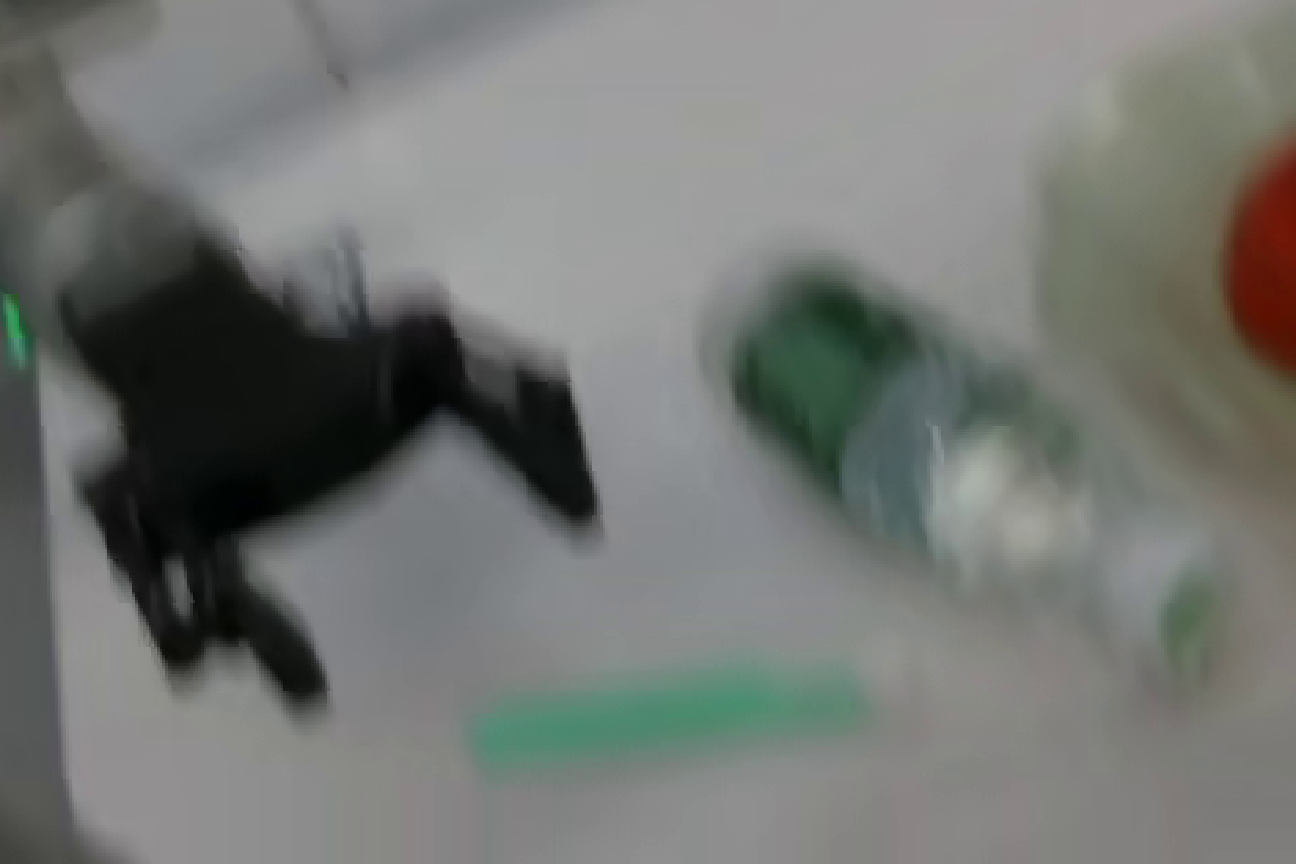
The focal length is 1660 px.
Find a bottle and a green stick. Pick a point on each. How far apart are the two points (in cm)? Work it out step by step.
Bottle: pixel (942, 469), depth ≈ 46.2 cm
Green stick: pixel (667, 716), depth ≈ 47.1 cm
Difference in the image plane ≈ 10.3 cm
Depth difference = 47.1 − 46.2 = 0.9 cm
Straight-line distance = √(difference in the image plane² + depth difference²) = √(10.3² + 0.9²) = 10.3 cm
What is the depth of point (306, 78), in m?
0.891
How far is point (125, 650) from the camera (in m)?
0.595
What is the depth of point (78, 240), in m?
0.464
